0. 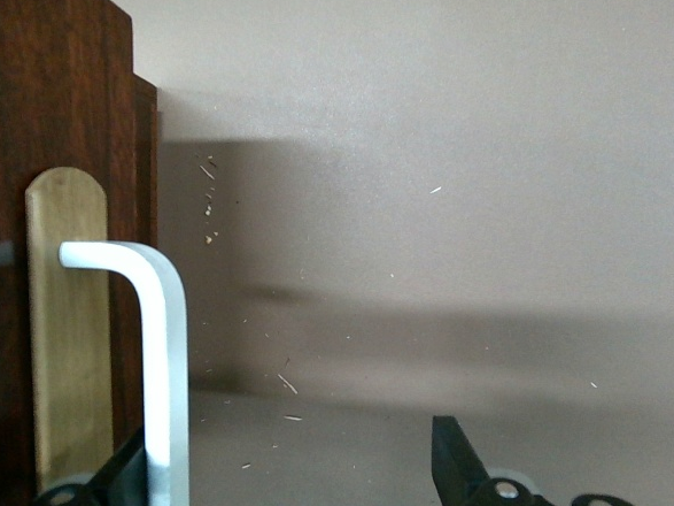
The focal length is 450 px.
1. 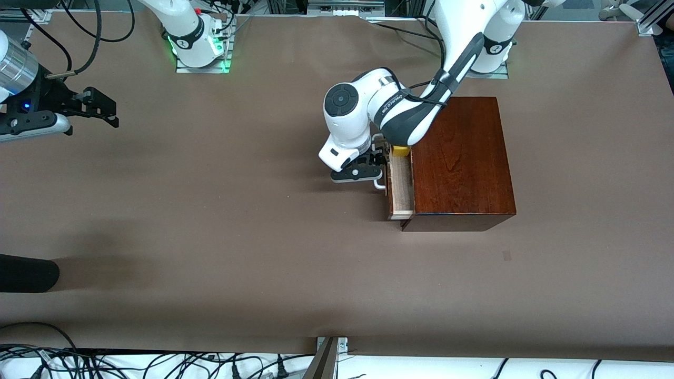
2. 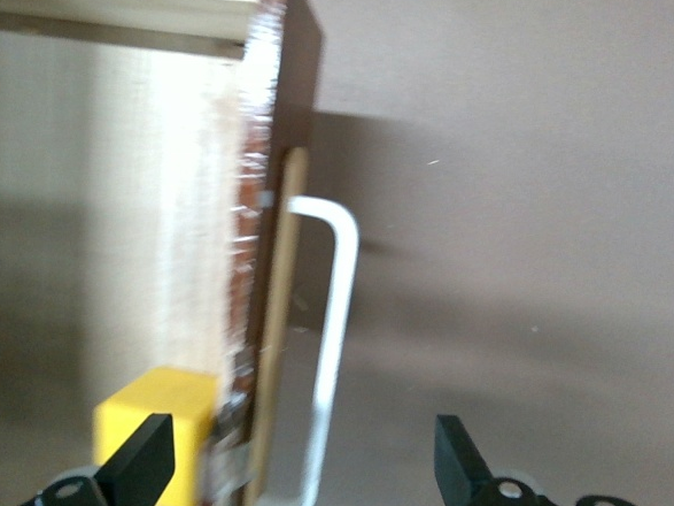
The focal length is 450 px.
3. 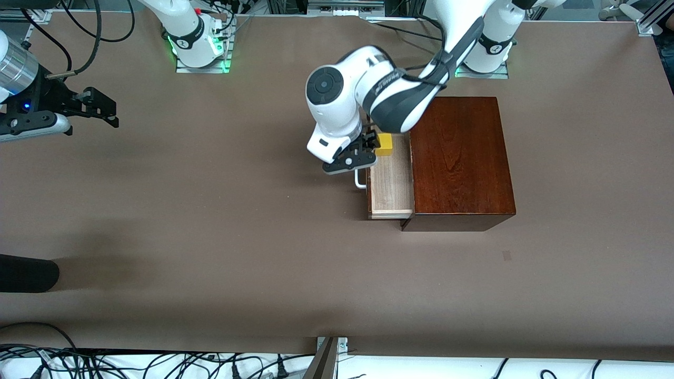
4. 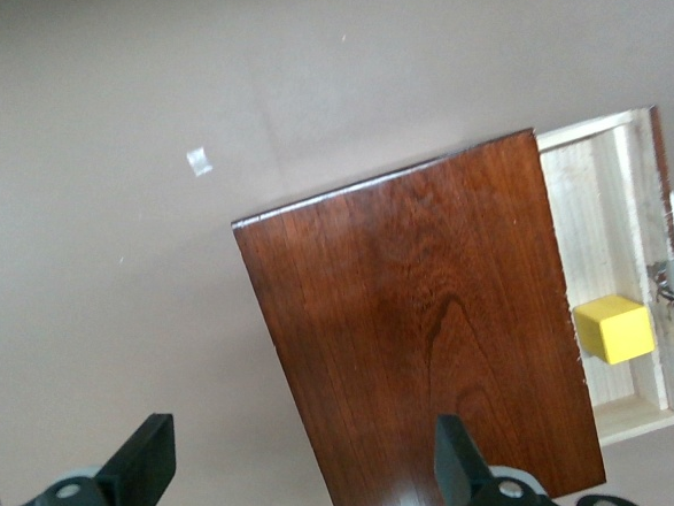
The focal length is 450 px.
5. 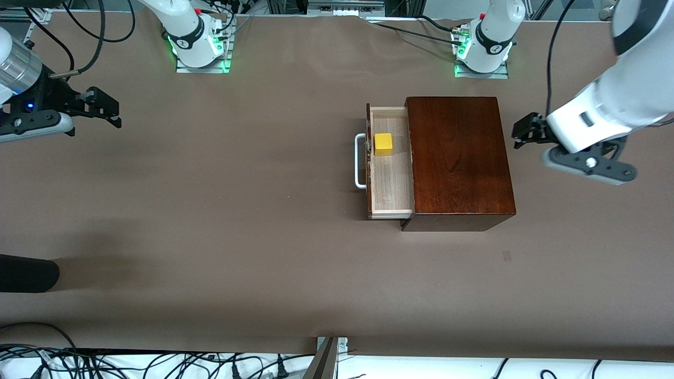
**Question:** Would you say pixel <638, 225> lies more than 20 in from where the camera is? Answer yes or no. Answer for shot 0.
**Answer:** No.

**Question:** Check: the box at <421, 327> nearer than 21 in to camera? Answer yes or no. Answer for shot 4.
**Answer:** Yes.

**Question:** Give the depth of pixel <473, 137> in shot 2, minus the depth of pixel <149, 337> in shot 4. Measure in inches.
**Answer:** -10.9

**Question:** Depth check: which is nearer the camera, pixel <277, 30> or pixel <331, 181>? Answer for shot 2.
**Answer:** pixel <277, 30>

